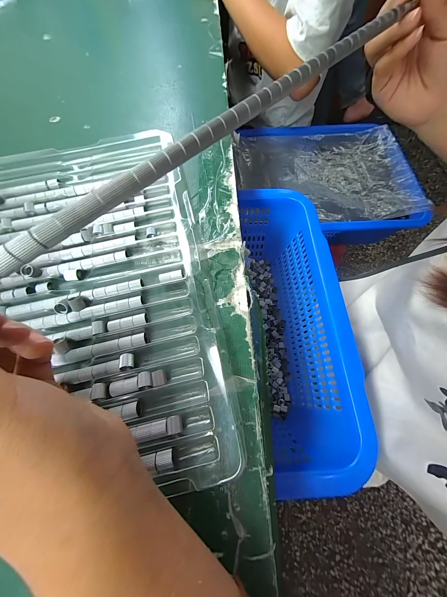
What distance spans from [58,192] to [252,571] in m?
0.311

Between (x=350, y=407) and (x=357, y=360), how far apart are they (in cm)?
4.6

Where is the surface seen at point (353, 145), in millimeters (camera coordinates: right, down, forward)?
(348, -410, 578)

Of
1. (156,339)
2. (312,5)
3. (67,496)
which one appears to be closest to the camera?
(67,496)

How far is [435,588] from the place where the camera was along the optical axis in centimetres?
64.6

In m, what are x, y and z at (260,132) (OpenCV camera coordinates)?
(0.099, -0.447, 0.577)

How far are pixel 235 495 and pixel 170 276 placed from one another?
0.480ft

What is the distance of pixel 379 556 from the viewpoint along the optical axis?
0.675 metres

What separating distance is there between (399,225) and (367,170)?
0.191m

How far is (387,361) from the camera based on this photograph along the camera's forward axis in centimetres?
28.2

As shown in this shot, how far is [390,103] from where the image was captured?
0.218m

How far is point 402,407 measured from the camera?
234 mm

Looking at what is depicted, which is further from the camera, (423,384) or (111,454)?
(423,384)

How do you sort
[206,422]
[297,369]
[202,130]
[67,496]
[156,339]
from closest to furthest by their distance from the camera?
1. [67,496]
2. [202,130]
3. [206,422]
4. [156,339]
5. [297,369]

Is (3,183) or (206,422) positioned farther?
(3,183)

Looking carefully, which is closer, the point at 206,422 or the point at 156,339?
the point at 206,422

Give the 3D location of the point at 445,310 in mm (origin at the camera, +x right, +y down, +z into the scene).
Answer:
(187, 10, 181)

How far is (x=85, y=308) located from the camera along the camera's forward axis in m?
0.161

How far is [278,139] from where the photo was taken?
581 millimetres

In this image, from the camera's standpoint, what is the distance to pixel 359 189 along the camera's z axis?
1.703 feet

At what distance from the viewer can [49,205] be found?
0.200 m

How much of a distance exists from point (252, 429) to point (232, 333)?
6.2cm

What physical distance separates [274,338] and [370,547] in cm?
90.2
